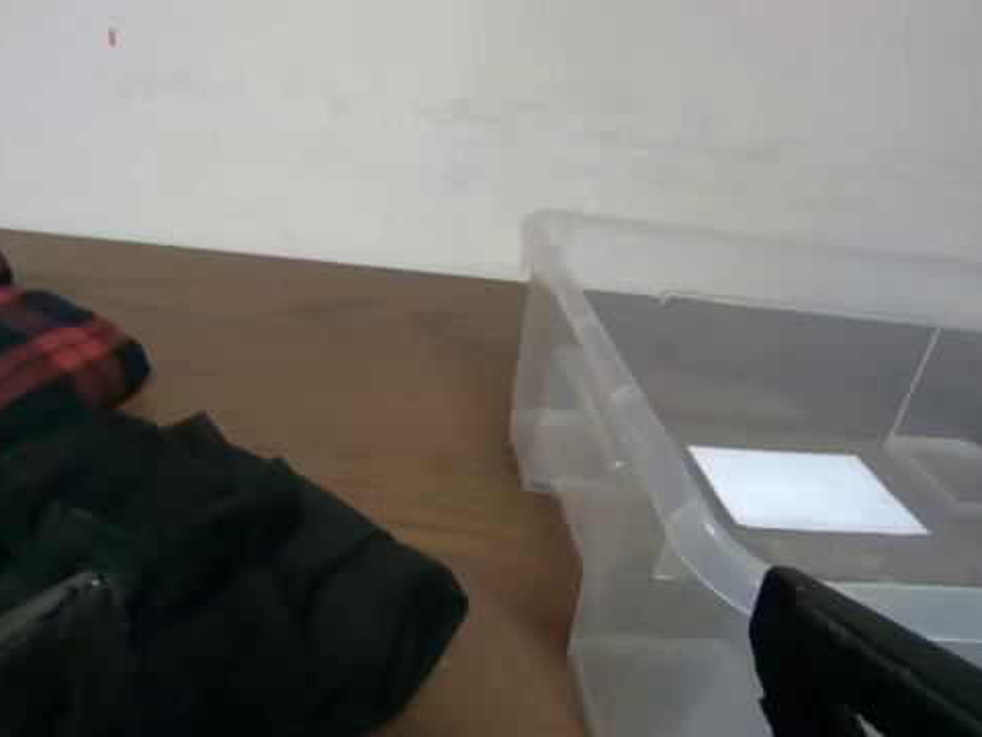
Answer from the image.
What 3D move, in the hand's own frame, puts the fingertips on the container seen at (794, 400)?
25.5 cm right, 14.7 cm down and 33.0 cm forward
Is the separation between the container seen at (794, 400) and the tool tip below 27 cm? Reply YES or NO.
NO
